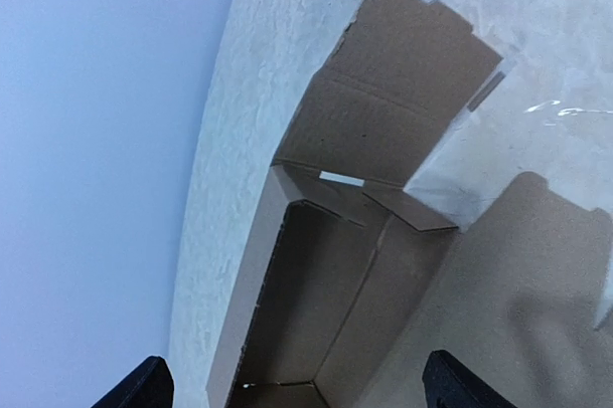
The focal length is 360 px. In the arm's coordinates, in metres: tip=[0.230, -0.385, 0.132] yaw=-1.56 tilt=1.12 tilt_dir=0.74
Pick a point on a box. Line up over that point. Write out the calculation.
Box: pixel (343, 257)
Going straight down, the gripper lands at: (482, 327)
Error right in the image ~ -0.082 m
Error up in the image ~ 0.049 m
Image right, in the arm's axes = (cos(yaw), sin(yaw)) = (cos(-1.56), sin(-1.56)) = (0.011, -1.000)
Image up, in the arm's axes = (-sin(yaw), cos(yaw)) = (1.000, 0.011)
Move = error right * image right + error up * image up = -0.082 * (0.011, -1.000) + 0.049 * (1.000, 0.011) = (0.048, 0.083) m
New position = tip + move = (0.230, -0.385) + (0.048, 0.083) = (0.278, -0.302) m
Distance to move = sqrt(0.048**2 + 0.083**2) = 0.096 m
Already lined up (within 0.02 m)? 0.096 >= 0.02, so no
